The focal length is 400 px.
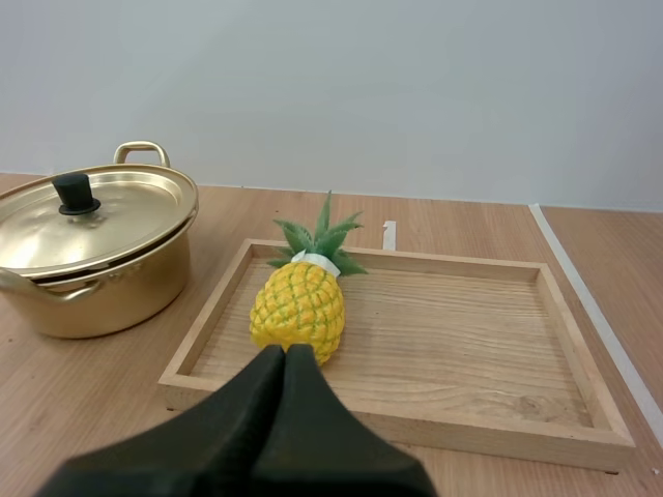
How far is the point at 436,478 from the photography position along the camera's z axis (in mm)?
213

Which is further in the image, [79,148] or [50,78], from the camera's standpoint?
[79,148]

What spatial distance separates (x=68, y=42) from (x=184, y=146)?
0.156 metres

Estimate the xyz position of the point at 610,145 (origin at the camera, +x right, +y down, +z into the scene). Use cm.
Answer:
(29.2, -11.3, 41.9)

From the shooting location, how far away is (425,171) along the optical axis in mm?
465

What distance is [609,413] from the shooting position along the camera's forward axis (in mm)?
218

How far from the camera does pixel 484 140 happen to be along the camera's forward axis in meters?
0.435

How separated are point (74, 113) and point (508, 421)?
1.817 ft

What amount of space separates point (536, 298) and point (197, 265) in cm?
29.4

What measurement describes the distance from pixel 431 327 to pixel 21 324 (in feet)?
1.032

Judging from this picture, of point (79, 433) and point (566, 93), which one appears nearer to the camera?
point (79, 433)

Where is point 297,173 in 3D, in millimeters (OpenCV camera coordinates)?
(-44, -97, 492)

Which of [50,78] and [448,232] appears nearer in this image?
[448,232]

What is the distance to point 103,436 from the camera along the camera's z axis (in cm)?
23.4

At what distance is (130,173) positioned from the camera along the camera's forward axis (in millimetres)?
360

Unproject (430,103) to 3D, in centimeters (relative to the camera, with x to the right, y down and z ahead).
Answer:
(10.1, -15.7, 42.0)

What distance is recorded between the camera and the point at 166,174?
1.154ft

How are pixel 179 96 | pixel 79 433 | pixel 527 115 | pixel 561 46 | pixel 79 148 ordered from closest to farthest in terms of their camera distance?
pixel 79 433 → pixel 561 46 → pixel 527 115 → pixel 179 96 → pixel 79 148

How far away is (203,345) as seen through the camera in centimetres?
27.6

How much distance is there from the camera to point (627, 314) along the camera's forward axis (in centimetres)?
31.8

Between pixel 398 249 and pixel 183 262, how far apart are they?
7.69 inches

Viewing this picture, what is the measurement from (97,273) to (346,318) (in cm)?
17.0

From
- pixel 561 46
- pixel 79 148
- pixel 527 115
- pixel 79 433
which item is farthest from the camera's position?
pixel 79 148
